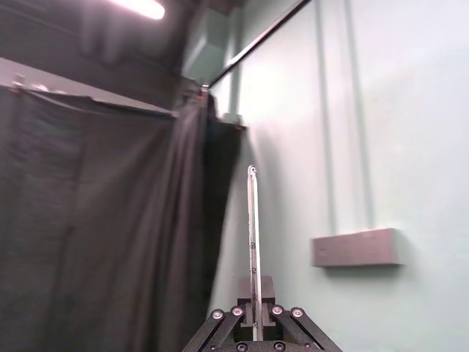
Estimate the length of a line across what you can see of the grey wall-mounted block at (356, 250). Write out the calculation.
True size ~ 8.5 cm
Endpoints: (356, 232), (357, 265)
Size in pixels = sqrt((357 - 356)**2 + (265 - 232)**2) = 33 px
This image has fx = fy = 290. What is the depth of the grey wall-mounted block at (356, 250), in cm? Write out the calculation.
Depth = focal length * true size / size in pixels = 290 * 8.5 / 33 = 74.7 cm
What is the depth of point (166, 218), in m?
1.086
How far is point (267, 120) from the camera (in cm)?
134.3
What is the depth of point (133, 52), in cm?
295.7
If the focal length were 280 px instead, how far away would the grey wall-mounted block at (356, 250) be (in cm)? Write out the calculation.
Depth = focal length * true size / size in pixels = 280 * 8.5 / 33 = 72.1 cm
